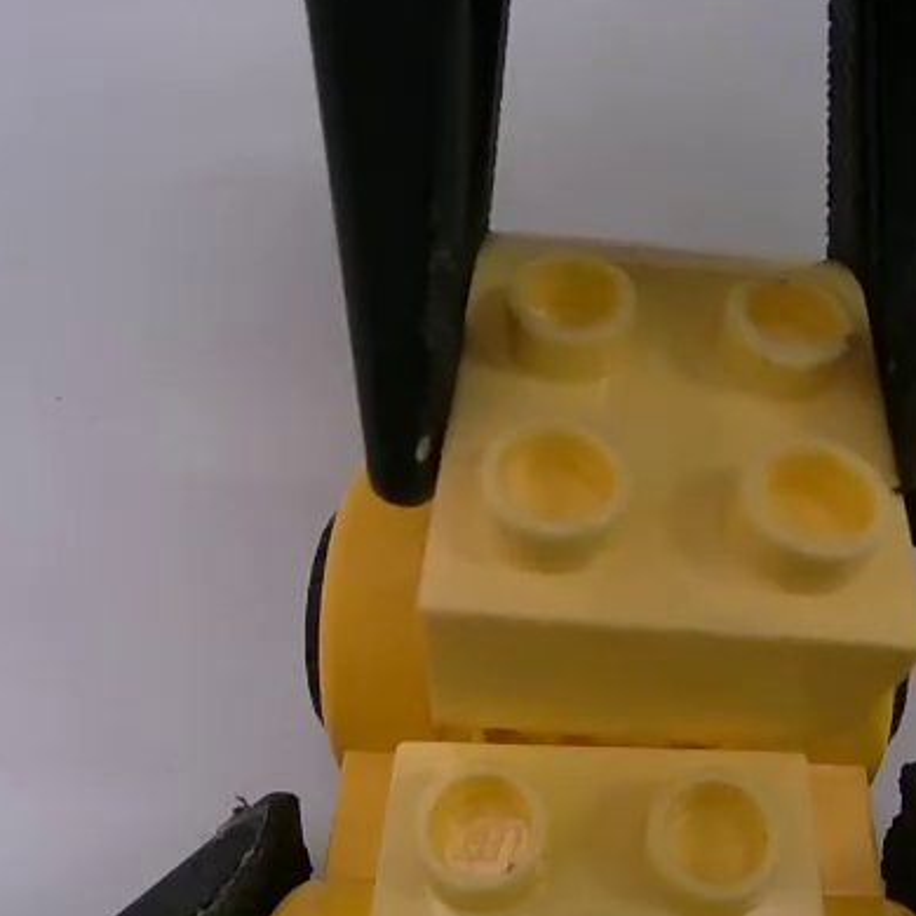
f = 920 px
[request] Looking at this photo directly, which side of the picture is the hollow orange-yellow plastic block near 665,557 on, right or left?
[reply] right
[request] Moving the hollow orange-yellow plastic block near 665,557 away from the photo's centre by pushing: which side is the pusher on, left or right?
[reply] left
